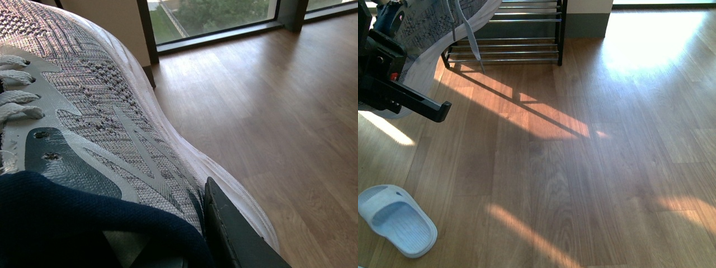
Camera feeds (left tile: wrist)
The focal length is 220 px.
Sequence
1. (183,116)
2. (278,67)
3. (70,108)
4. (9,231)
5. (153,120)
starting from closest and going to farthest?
1. (9,231)
2. (70,108)
3. (153,120)
4. (183,116)
5. (278,67)

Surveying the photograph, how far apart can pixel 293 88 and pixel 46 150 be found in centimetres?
107.0

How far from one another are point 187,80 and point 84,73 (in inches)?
40.45

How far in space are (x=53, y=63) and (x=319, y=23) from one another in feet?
5.933

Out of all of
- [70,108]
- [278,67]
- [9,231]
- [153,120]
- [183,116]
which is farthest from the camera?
[278,67]

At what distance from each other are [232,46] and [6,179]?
56.63 inches

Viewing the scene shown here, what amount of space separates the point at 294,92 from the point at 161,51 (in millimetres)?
721

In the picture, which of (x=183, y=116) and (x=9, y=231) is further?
(x=183, y=116)

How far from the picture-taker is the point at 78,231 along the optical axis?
0.062 metres

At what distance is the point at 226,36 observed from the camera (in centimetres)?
126.6

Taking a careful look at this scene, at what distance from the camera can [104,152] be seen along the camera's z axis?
0.077 m

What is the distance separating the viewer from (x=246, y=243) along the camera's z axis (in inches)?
2.46

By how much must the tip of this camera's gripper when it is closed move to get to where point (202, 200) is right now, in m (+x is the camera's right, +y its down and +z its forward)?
(0.001, 0.002, -0.016)

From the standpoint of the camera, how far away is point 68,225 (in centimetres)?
6.1

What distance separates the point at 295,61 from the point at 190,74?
0.543 meters

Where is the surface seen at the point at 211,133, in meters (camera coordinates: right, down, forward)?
(0.117, -0.013, 0.821)

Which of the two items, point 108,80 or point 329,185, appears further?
point 329,185

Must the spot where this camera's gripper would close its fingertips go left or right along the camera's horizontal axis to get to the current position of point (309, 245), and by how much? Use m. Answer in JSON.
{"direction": "right", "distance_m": 0.312}

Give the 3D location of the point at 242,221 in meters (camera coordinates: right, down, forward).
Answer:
(0.020, 0.027, 0.071)

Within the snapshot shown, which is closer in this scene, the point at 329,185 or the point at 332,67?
the point at 329,185

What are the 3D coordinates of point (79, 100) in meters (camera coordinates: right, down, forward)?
(-0.044, -0.016, 0.098)

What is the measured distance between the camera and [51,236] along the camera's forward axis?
6.3 cm

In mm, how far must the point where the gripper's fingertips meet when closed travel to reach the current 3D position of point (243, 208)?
43

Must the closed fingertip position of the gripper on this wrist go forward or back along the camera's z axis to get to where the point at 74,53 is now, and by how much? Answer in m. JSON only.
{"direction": "forward", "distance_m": 0.030}

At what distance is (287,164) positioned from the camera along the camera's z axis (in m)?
0.701

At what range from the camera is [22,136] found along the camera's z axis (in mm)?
74

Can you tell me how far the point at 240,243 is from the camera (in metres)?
0.063
